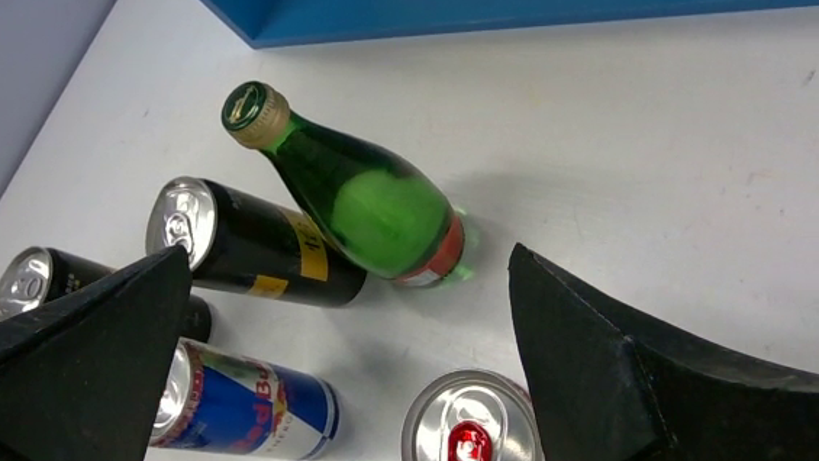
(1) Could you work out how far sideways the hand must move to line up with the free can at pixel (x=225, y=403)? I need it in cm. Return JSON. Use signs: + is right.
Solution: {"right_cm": -6.6}
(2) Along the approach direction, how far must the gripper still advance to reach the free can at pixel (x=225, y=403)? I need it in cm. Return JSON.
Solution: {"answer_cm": 1.8}
